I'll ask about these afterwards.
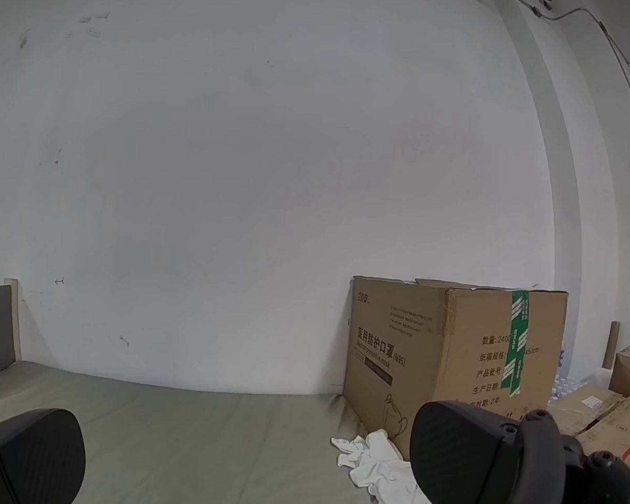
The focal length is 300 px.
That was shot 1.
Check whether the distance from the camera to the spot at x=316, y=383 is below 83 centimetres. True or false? false
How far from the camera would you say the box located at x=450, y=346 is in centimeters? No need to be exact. 61 centimetres
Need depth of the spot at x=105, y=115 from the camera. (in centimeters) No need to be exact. 99 centimetres
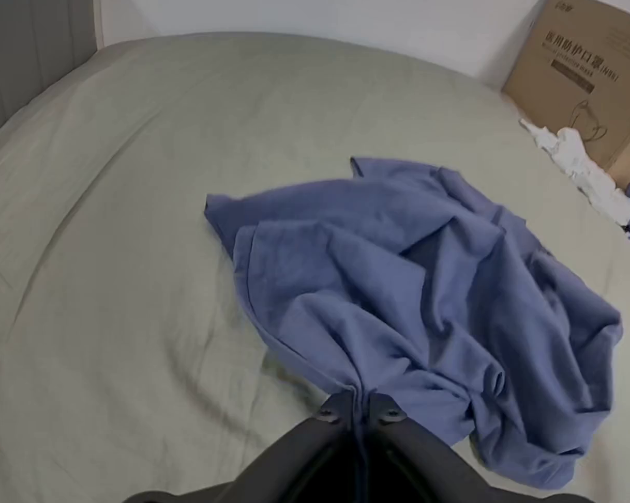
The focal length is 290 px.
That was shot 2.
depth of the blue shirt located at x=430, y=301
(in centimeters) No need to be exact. 20 centimetres
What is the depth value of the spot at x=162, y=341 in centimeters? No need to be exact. 19 centimetres
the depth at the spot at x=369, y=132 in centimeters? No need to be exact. 40 centimetres
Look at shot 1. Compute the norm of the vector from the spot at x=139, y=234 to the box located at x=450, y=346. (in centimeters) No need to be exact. 111 centimetres
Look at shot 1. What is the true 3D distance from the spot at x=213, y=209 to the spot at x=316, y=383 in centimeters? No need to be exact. 82 centimetres
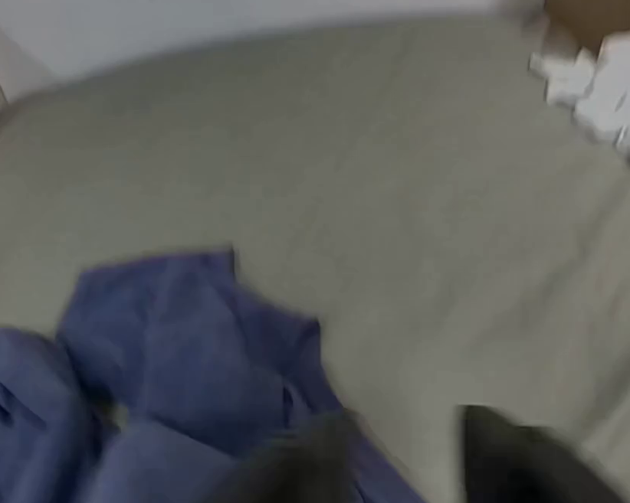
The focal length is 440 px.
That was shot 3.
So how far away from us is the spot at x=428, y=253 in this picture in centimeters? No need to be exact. 32 centimetres
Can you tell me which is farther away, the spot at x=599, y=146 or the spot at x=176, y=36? the spot at x=176, y=36
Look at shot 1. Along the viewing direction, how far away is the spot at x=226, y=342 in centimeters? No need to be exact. 108 centimetres
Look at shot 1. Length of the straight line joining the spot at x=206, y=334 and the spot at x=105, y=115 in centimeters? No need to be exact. 107 centimetres
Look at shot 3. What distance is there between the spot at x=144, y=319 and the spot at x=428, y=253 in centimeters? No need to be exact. 22 centimetres
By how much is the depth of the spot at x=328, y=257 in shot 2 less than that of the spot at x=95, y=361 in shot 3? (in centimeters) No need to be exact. 9 centimetres
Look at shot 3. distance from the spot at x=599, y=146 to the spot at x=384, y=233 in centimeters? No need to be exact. 25 centimetres
